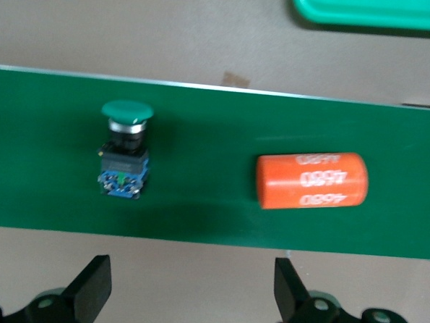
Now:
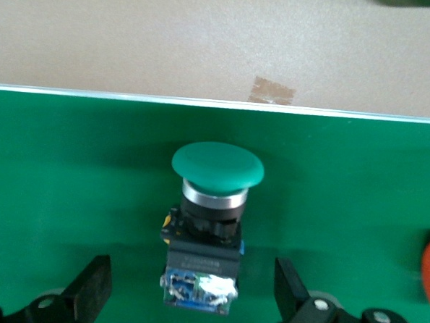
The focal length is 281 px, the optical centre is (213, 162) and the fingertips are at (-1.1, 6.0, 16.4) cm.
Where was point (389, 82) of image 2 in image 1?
[309, 76]
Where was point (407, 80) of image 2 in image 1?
[319, 75]
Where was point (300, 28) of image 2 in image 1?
[252, 41]
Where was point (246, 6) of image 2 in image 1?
[218, 26]
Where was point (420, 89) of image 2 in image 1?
[328, 81]
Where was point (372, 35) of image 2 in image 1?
[296, 47]
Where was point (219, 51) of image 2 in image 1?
[201, 54]
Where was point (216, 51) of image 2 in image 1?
[199, 54]
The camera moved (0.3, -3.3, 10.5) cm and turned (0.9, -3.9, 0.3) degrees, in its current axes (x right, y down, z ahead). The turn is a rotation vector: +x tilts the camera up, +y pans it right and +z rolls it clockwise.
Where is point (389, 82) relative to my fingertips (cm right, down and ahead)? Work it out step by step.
Same point in image 1: (309, 76)
Lens distortion: small
Without the rotation = (309, 76) rotated by (-0.9, 3.9, -0.3) degrees = (330, 78)
Disparity in x = 330 - 389 = -59 px
Pixels from centre = 330 - 213 = 117 px
Depth = (focal length × move right - pixels from centre × move ahead) / disparity = (281 × 0.3 - 117 × 10.5) / (-59) = (84.3 - 1228.5) / (-59) = -1144.2 / (-59) = 19.4 cm
Right of the camera ≈ 12.3 cm
Down from the camera ≈ -5.7 cm
Offset = (right, down, depth) - fingertips = (12.3, -5.7, 19.4) - (-1.1, 6.0, 16.4) = (13.4, -11.7, 3.0) cm
Between the fingers? no
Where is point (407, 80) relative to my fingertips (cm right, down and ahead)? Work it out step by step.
Same point in image 1: (319, 75)
Lens distortion: small
Without the rotation = (319, 75) rotated by (-0.9, 3.9, -0.3) degrees = (340, 77)
Disparity in x = 340 - 407 = -67 px
Pixels from centre = 340 - 213 = 127 px
Depth = (focal length × move right - pixels from centre × move ahead) / disparity = (281 × 0.3 - 127 × 10.5) / (-67) = (84.3 - 1333.5) / (-67) = -1249.2 / (-67) = 18.6 cm
Right of the camera ≈ 13.0 cm
Down from the camera ≈ -5.6 cm
Offset = (right, down, depth) - fingertips = (13.0, -5.6, 18.6) - (-1.1, 6.0, 16.4) = (14.1, -11.6, 2.2) cm
Between the fingers? no
